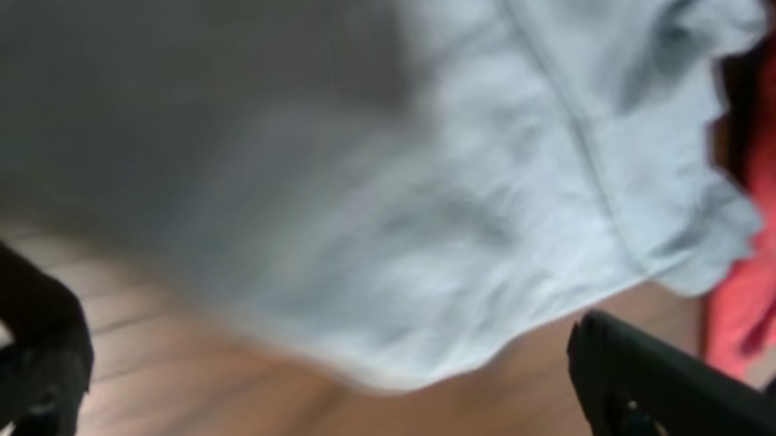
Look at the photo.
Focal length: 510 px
fingertip-to-red cloth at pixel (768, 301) distance	44.4 cm
